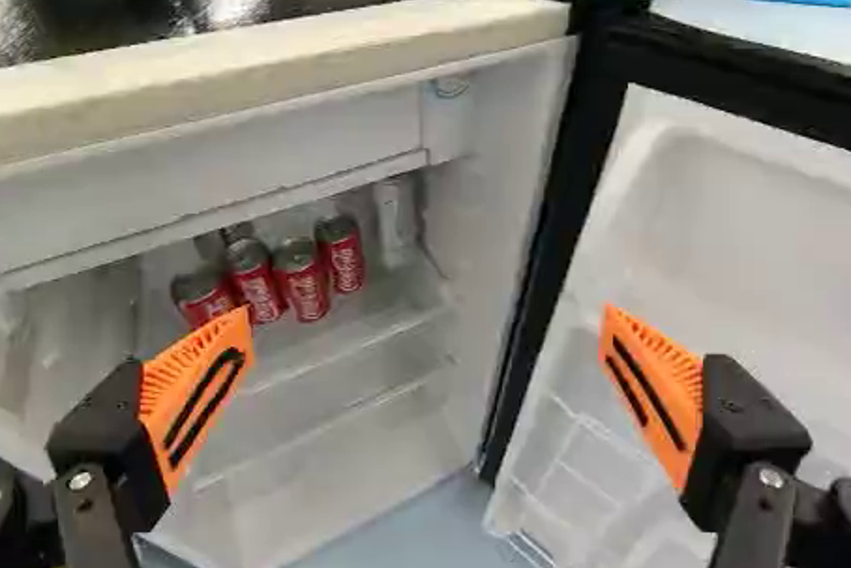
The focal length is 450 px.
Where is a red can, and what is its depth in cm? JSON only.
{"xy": [338, 235], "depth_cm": 54.0}
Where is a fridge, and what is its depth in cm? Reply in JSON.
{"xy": [791, 210], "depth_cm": 23.2}
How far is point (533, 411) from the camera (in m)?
0.414
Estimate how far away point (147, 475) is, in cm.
11.6
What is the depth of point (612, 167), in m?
0.293
